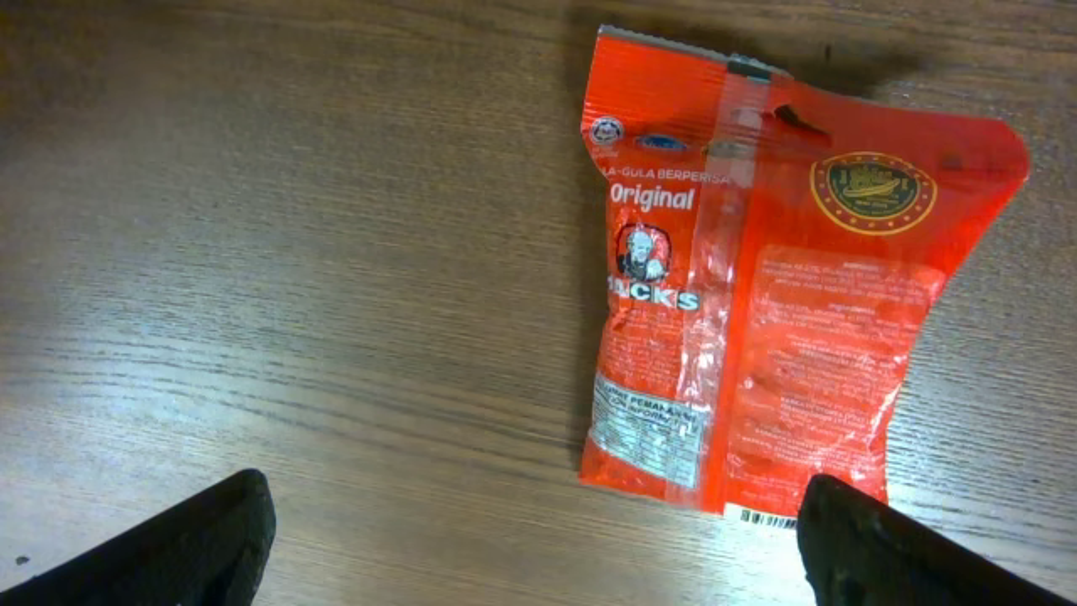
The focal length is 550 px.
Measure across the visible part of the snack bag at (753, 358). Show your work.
Real span: about 13.3 cm
Endpoints: (717, 513), (816, 90)
Apparent span = sqrt((816 - 717)^2 + (513 - 90)^2) = 434 px
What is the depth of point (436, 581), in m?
0.263
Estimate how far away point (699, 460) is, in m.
0.173
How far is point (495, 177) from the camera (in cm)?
19.2
